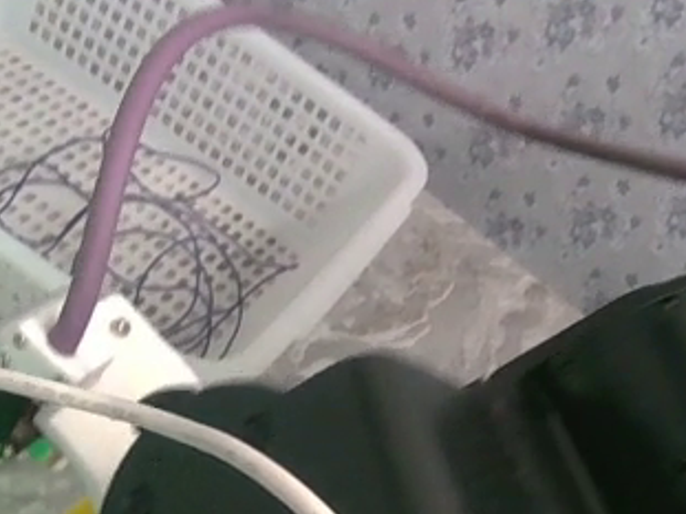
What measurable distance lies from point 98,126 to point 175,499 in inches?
19.77

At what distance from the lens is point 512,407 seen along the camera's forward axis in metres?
0.20

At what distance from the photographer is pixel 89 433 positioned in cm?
22.7

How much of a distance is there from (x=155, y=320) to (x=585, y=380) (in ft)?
1.22

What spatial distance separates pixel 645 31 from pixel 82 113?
415 mm

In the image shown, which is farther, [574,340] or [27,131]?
[27,131]

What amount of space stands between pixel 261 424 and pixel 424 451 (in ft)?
0.10

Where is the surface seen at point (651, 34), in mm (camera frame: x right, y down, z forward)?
(235, -169, 650)

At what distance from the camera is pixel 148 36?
0.61 metres

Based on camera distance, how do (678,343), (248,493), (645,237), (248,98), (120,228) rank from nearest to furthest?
1. (248,493)
2. (678,343)
3. (120,228)
4. (248,98)
5. (645,237)

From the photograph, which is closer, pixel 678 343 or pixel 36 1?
pixel 678 343

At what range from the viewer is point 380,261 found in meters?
0.65

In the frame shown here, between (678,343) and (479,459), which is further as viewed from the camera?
(678,343)

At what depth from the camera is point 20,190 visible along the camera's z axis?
55.4 cm

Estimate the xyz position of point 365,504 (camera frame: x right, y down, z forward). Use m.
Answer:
(0.004, 0.039, 0.135)

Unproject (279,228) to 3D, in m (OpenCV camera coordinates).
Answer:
(-0.043, -0.019, 0.615)

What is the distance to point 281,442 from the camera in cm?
14.8

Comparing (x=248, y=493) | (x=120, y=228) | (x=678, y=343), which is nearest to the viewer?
(x=248, y=493)

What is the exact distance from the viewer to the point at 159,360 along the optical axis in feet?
0.85

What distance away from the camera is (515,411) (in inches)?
7.75

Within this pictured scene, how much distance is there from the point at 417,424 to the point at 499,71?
0.63 metres

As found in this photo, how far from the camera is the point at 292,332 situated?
426mm

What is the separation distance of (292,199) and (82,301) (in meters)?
0.39
